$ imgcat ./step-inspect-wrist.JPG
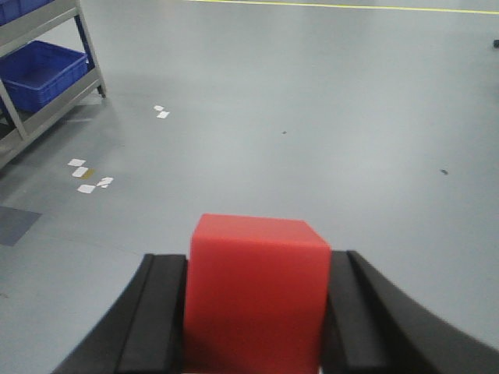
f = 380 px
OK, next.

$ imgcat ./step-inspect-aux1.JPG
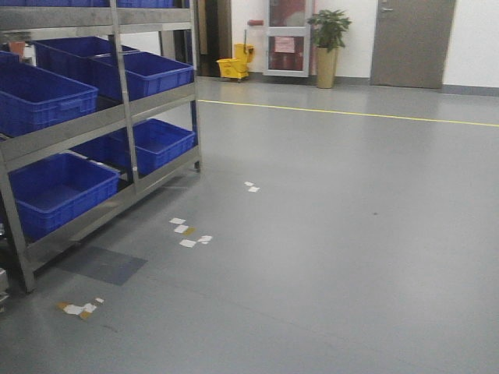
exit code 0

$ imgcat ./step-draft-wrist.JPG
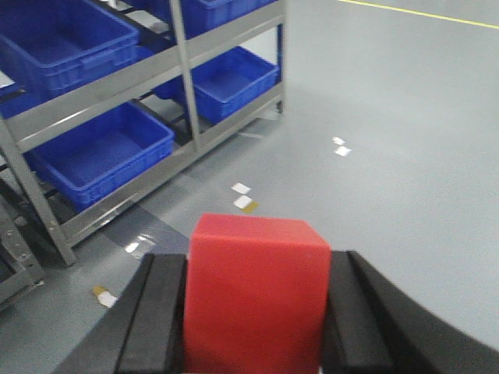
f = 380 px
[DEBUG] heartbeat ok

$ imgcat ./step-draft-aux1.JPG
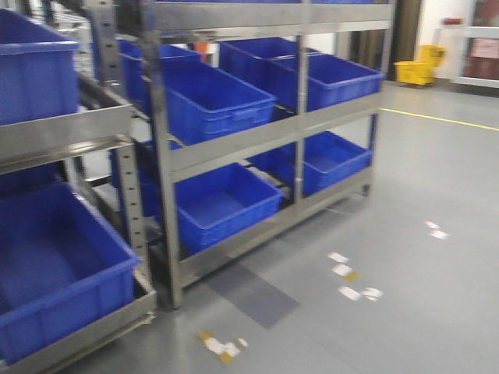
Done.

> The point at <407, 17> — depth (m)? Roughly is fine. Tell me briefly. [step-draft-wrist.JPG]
I'd estimate 2.9 m.
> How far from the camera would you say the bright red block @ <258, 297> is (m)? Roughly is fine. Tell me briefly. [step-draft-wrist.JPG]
Approximately 0.1 m.
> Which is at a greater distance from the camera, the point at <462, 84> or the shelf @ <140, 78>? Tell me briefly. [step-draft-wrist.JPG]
Probably the point at <462, 84>.
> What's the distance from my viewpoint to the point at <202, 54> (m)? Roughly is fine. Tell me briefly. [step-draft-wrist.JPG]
Estimated at 1.4 m.
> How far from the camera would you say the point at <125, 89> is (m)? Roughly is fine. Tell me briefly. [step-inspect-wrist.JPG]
Maybe 2.3 m.
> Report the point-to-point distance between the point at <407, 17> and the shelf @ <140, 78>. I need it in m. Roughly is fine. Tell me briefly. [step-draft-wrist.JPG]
approx 2.4 m
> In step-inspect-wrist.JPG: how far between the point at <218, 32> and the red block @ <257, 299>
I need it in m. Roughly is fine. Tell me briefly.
Approximately 3.0 m.
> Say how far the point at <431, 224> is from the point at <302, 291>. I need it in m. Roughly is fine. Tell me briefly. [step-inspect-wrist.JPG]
I get 1.4 m.
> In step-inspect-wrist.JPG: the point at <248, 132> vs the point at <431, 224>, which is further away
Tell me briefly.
I think the point at <248, 132>.
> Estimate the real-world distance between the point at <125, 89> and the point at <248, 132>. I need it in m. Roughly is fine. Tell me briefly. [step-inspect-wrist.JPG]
It's about 0.9 m.
